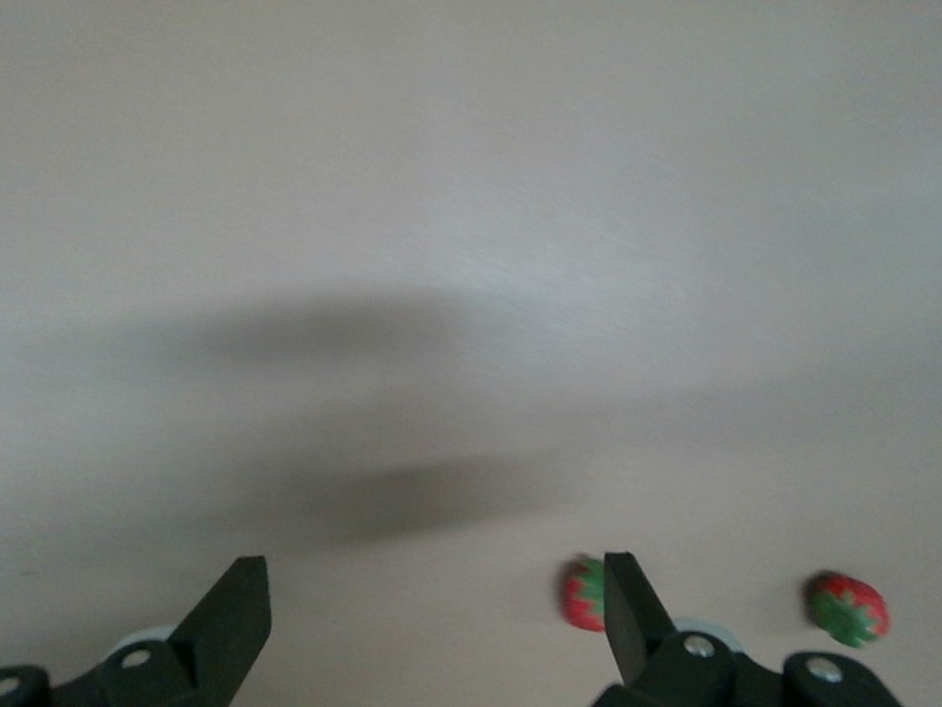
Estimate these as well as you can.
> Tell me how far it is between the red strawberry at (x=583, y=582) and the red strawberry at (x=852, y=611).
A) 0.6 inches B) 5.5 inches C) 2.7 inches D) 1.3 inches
B
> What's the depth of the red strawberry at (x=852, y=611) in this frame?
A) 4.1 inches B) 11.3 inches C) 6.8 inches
B
